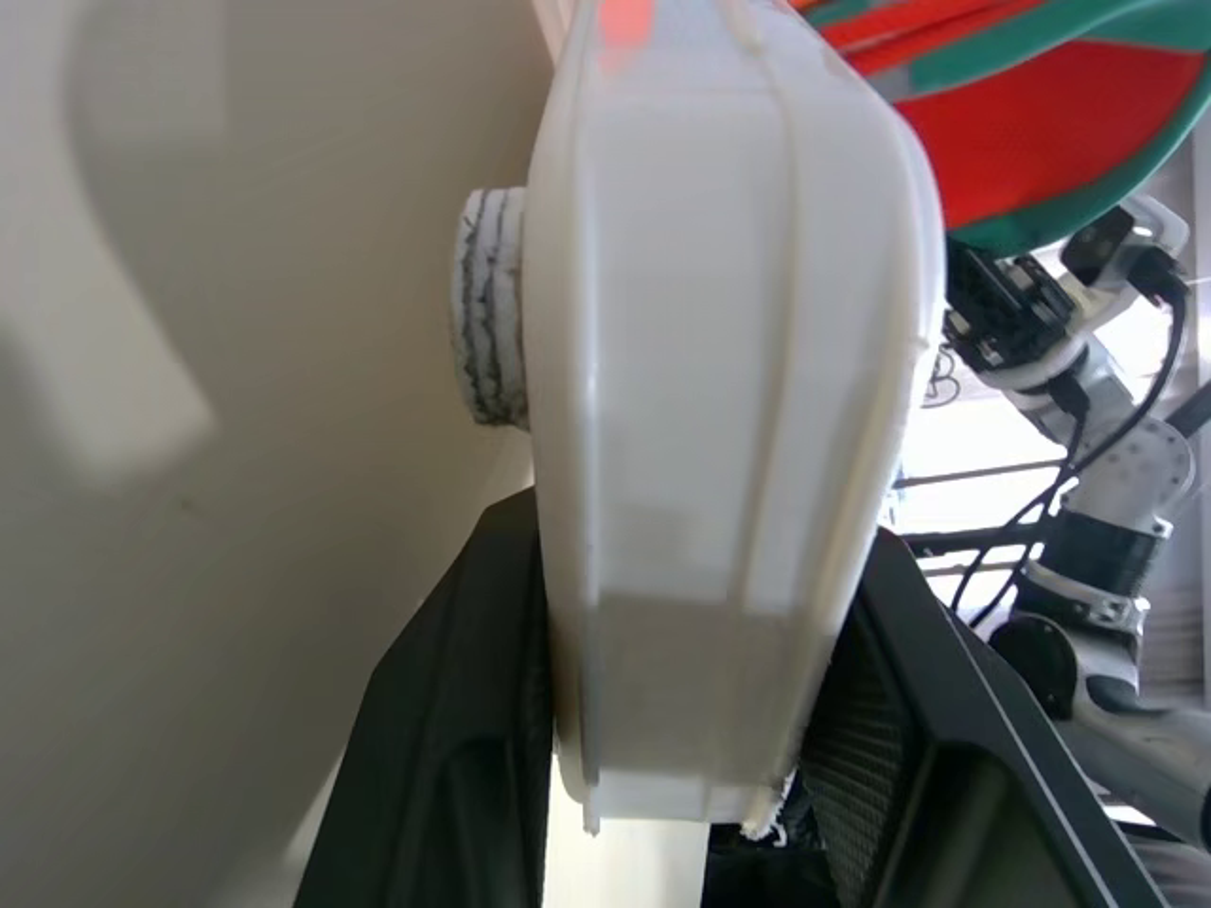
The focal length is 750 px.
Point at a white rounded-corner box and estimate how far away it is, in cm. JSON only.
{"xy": [708, 313], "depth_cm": 5.7}
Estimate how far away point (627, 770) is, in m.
0.079
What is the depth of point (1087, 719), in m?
0.389
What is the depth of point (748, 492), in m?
0.059
